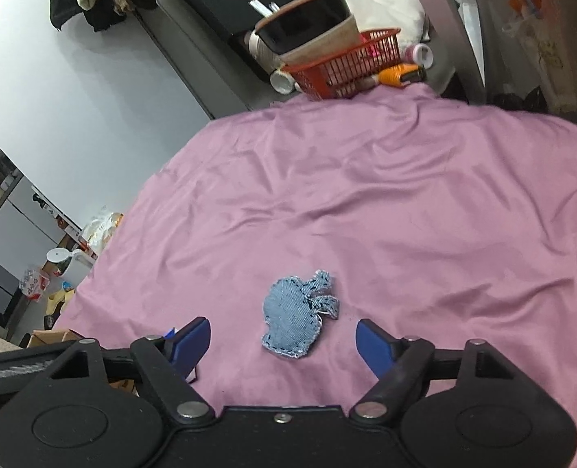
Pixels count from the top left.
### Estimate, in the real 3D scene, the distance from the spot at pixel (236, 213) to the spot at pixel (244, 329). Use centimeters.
I'd say 16.3 cm.

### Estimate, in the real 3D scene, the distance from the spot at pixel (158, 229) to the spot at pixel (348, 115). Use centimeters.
I'd say 32.4 cm.

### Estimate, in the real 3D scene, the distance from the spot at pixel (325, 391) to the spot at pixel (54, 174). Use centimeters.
I'd say 145.0 cm.

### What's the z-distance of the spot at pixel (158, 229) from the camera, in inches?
The spot at pixel (158, 229) sits about 17.3 in away.

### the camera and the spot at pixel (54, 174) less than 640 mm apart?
No

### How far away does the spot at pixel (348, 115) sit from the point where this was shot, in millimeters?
Estimated at 379 mm.

